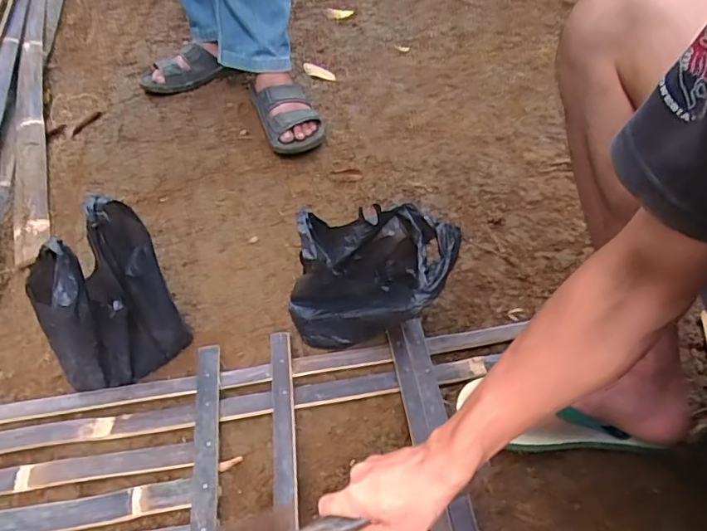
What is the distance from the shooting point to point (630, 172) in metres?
0.344

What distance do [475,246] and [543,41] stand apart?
2.673 ft

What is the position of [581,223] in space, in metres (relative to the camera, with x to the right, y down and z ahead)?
(0.389, -0.072, 0.882)

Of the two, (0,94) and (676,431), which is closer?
(676,431)

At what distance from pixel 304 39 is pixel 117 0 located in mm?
702

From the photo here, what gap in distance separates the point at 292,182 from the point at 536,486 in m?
0.662

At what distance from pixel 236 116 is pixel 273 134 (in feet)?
0.506

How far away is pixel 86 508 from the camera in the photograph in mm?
586

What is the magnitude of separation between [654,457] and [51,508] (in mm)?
699

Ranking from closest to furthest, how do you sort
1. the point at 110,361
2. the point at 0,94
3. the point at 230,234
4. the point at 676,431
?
the point at 676,431 → the point at 110,361 → the point at 230,234 → the point at 0,94

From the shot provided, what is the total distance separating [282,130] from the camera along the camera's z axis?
1.026 meters

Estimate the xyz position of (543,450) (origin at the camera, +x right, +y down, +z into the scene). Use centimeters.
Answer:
(22.6, 22.1, 61.5)

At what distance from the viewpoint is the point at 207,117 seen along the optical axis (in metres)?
1.142

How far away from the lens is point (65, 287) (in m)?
0.549

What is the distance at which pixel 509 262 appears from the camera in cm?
83.4

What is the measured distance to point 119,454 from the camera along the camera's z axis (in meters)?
0.628

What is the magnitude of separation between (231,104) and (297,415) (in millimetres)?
790

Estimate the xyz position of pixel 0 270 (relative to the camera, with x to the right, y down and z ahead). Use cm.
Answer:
(-59.3, 0.9, 86.7)

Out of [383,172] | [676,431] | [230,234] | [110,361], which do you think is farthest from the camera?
[383,172]

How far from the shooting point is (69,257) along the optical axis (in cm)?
53.7

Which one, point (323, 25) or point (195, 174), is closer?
point (195, 174)

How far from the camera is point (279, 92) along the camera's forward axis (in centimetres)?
105.0

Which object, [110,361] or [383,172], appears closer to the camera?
[110,361]
